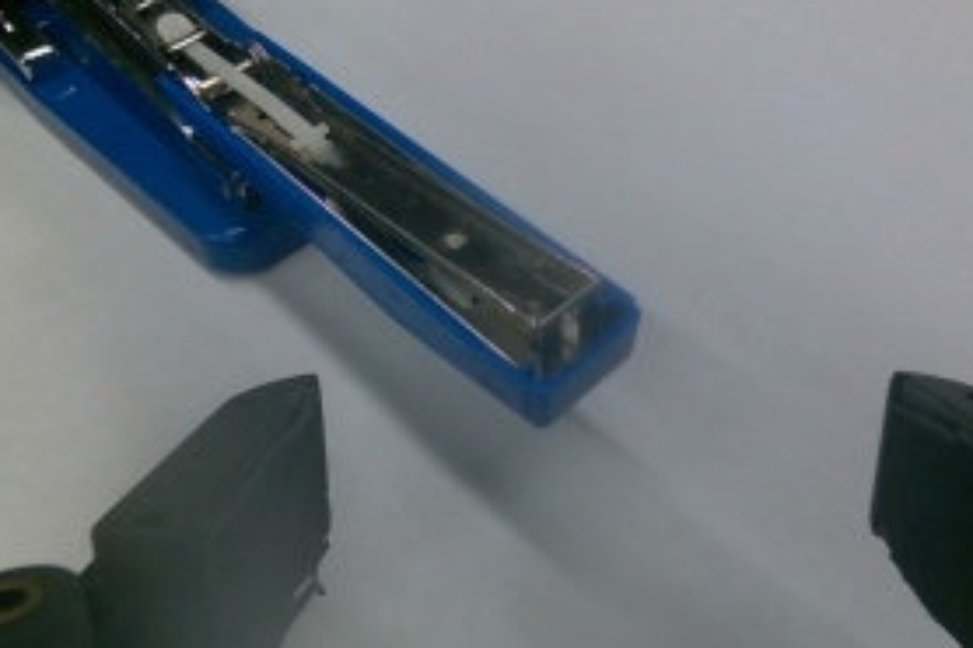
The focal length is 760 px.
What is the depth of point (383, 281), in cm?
12.6
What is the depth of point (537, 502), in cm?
13.9
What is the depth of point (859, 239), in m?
0.177
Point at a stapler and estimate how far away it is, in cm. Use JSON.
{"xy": [316, 197], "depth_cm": 13.7}
